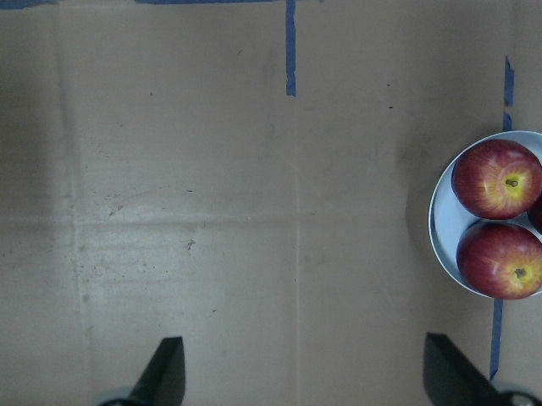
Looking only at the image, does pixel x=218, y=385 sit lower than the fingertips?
Yes.

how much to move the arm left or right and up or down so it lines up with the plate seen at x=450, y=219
0.182m to the right and 0.009m up.

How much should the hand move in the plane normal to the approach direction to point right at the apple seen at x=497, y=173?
0.196m to the right and 0.062m up.

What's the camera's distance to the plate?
0.431m.

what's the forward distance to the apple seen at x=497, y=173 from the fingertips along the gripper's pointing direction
0.213m.

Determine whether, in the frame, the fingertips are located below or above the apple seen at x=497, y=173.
Below.

